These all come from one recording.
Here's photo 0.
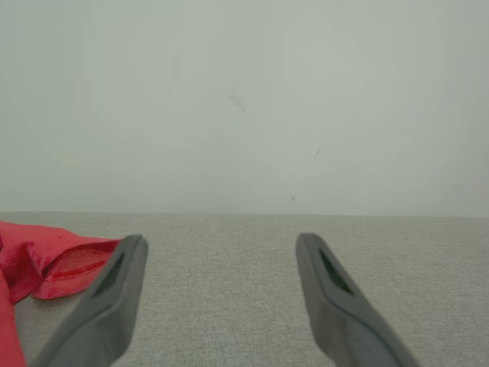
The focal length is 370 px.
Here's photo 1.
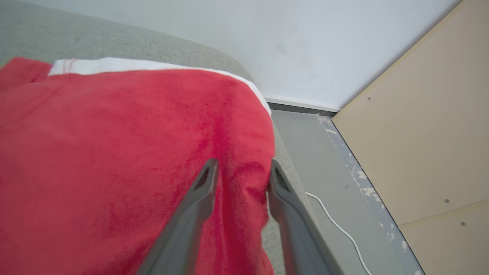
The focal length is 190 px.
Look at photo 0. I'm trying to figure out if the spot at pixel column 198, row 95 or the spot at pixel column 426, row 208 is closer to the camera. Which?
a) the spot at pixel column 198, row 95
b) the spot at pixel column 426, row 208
a

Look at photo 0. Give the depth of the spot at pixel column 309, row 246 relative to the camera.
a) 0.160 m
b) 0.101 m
b

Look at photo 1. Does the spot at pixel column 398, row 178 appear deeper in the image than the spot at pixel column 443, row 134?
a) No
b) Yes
b

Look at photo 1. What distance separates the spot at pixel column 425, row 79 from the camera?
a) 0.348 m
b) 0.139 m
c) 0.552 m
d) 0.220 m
c

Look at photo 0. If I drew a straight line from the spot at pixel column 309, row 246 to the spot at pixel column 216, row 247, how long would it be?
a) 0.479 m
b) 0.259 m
b

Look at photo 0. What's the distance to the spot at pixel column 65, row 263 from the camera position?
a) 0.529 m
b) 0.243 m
b

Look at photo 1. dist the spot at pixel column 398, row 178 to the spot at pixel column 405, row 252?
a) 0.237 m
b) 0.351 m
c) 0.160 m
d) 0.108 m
a

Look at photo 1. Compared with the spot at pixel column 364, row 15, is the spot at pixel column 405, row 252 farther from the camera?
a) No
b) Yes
b

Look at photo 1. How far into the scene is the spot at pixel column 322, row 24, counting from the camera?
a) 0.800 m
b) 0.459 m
b

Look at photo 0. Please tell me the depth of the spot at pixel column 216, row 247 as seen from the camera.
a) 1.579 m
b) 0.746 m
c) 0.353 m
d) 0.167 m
c

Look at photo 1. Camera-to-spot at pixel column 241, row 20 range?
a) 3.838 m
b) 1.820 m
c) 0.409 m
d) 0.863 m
c

